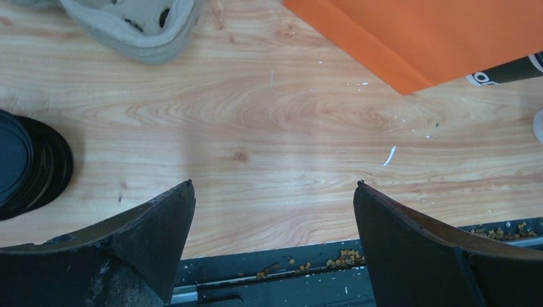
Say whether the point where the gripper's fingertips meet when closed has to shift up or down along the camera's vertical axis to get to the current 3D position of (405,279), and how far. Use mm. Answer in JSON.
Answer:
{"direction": "down", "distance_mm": 24}

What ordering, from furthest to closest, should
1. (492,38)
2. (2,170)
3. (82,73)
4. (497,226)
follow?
(497,226)
(82,73)
(492,38)
(2,170)

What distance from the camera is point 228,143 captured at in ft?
1.081

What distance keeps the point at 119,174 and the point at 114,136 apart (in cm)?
4.1

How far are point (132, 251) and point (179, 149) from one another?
0.243 meters

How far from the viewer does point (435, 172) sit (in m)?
0.407

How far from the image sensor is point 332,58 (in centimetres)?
36.8

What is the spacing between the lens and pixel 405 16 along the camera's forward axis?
0.893 feet

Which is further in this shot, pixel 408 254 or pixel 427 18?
pixel 427 18

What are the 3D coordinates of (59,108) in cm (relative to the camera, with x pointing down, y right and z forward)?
(-5.0, -22.5, 28.5)

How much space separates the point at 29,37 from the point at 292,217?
34.4 cm

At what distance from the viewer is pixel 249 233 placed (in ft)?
1.093

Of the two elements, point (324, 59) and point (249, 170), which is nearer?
point (249, 170)

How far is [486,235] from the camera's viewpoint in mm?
452

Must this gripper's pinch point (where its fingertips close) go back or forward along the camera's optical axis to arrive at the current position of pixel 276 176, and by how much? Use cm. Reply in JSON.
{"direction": "forward", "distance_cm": 19.4}

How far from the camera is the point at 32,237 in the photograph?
276 millimetres

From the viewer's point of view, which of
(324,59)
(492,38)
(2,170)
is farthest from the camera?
(324,59)

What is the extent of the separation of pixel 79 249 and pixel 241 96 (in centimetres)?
28.8

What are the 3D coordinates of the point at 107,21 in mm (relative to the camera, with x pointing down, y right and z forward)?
(-109, -137, 222)

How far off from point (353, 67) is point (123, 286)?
368mm

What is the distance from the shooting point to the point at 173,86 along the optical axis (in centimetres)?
31.5

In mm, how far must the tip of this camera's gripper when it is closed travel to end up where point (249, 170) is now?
188

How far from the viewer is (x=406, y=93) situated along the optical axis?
0.385 m

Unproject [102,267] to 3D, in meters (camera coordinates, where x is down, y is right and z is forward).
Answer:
(0.028, -0.044, 0.069)

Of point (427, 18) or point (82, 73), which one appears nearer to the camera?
point (427, 18)

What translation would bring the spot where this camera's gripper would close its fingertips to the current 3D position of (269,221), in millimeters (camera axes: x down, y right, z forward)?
(63, -7, 191)

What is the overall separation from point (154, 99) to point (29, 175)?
0.446 feet
